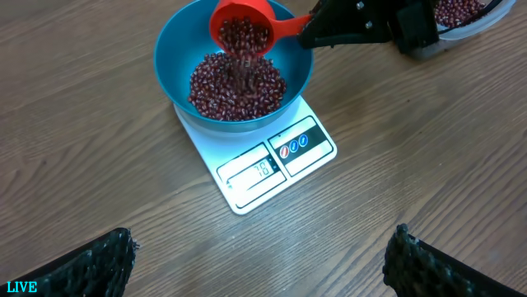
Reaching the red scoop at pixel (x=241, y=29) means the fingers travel 22 mm left, 63 mm up and 208 mm forward.
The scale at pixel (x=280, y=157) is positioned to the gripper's right.
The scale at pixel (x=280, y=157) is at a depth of 332 mm.
